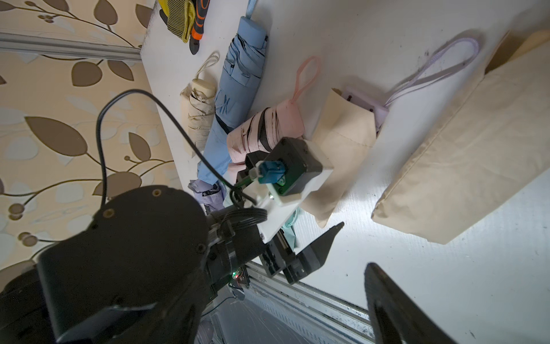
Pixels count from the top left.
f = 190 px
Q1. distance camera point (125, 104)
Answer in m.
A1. 0.730

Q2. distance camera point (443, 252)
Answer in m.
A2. 0.210

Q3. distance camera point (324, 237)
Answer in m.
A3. 0.205

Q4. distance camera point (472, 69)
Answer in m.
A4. 0.161

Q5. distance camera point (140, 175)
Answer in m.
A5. 0.744

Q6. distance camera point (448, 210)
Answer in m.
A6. 0.163

